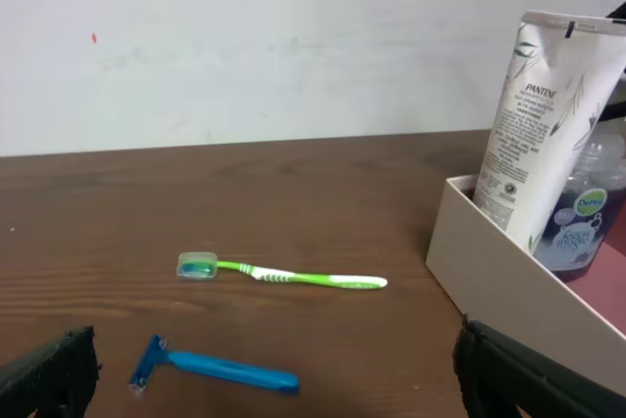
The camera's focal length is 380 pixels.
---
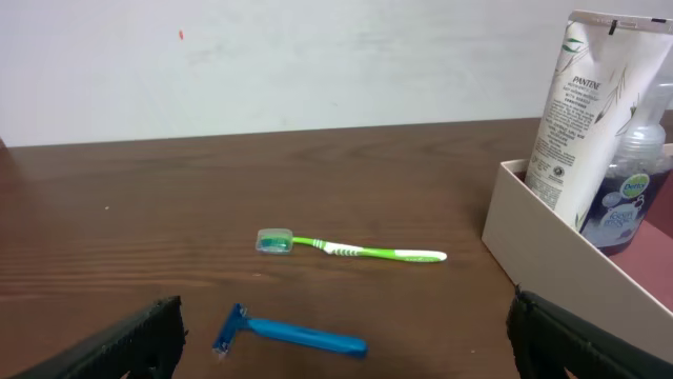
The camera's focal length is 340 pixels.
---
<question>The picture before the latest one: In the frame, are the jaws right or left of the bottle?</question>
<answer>Left.</answer>
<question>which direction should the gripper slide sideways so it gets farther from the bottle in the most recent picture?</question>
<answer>Left.</answer>
